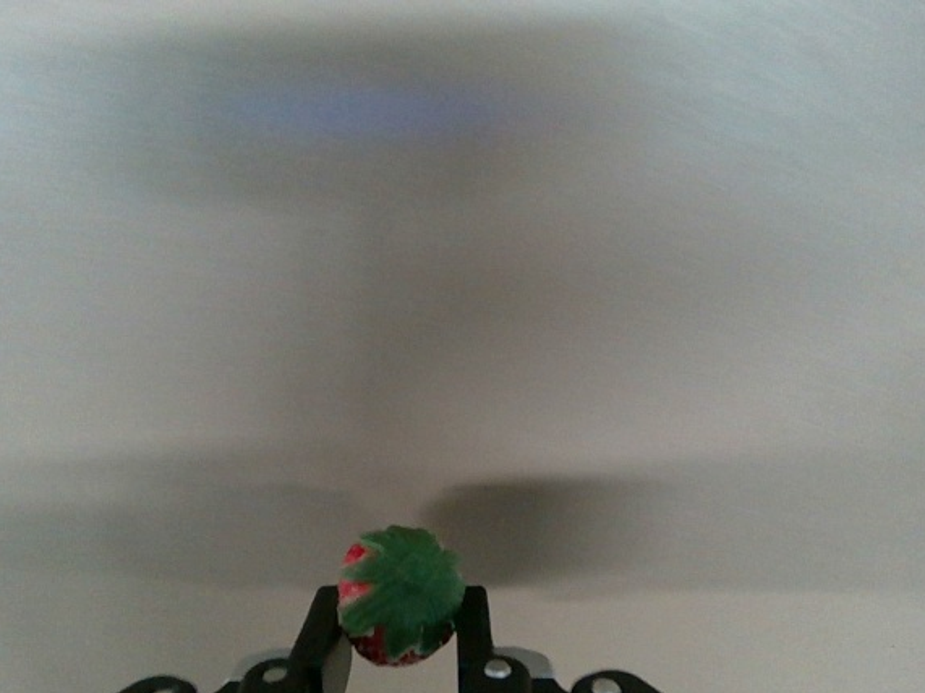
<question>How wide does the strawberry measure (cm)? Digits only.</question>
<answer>2.8</answer>
